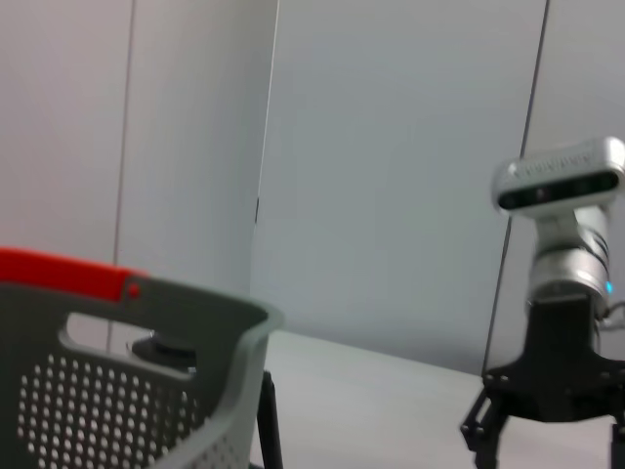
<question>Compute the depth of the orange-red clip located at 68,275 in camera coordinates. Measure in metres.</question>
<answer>0.420</answer>
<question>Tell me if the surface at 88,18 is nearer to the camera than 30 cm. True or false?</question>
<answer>false</answer>
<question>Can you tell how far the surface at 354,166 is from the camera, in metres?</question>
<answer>0.911</answer>
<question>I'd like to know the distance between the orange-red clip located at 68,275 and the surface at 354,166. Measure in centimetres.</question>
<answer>56.3</answer>
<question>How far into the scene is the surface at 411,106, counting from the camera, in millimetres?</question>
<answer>880</answer>
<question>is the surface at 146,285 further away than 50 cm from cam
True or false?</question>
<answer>false</answer>
